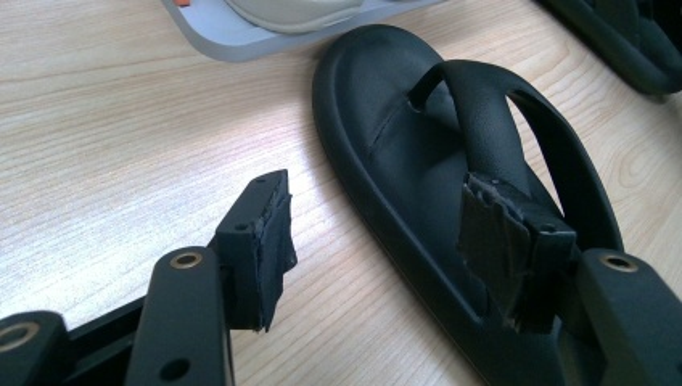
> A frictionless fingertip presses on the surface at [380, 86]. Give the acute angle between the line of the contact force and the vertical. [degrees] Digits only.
5
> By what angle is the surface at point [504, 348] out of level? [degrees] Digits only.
43
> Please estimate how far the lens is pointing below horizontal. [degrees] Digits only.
60
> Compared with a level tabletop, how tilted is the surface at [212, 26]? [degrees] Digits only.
5
